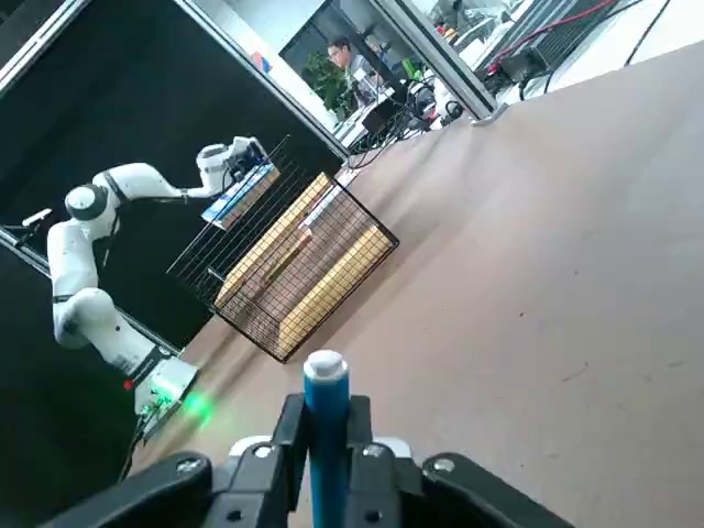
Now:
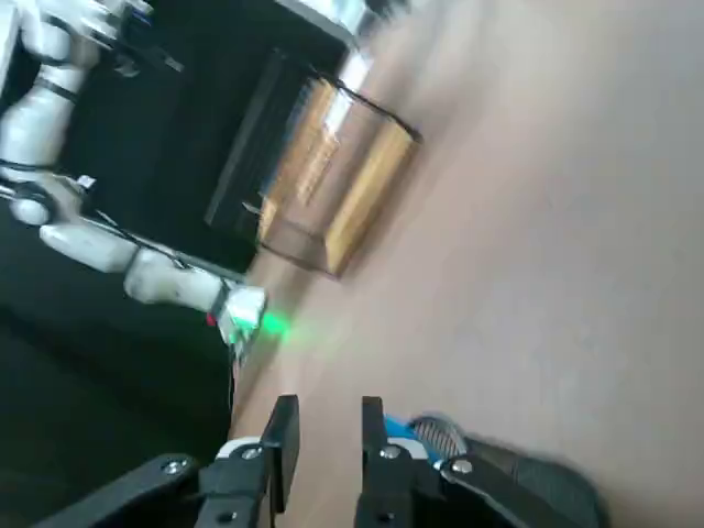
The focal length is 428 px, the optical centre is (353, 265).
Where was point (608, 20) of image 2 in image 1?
[585, 173]
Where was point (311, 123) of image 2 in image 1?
[295, 206]
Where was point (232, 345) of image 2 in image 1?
[143, 420]
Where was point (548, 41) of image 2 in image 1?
[529, 181]
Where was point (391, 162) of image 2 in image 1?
[363, 259]
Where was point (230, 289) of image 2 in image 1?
[161, 357]
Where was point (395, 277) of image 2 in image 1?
[347, 372]
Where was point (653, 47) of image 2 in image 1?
[625, 200]
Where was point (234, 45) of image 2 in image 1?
[236, 128]
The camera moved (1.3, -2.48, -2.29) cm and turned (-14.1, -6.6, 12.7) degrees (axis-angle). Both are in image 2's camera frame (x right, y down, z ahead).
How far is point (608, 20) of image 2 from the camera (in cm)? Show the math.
Same point in image 1: (585, 173)
Lens distortion: small
Corrected for the turn = (585, 173) rotated by (14.1, 6.6, -12.7) degrees = (640, -24)
Shift in y = -24 - 20 = -44 px
Pixels from centre = -24 - 265 = -289 px
Depth = (focal length * move down - pixels from centre * move ahead) / shift = (428 * (-2.48) - (-289) * (-2.29)) / (-44) = (-1061.44 - 661.81) / (-44) = -1723.25 / (-44) = 39.2 cm
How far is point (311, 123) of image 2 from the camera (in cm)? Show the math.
Same point in image 1: (295, 206)
Lens distortion: small
Corrected for the turn = (295, 206) rotated by (14.1, 6.6, -12.7) degrees = (318, 105)
Shift in y = 105 - 123 = -18 px
Pixels from centre = 105 - 265 = -160 px
Depth = (focal length * move down - pixels from centre * move ahead) / shift = (428 * (-2.48) - (-160) * (-2.29)) / (-18) = (-1061.44 - 366.4) / (-18) = -1427.84 / (-18) = 79.3 cm
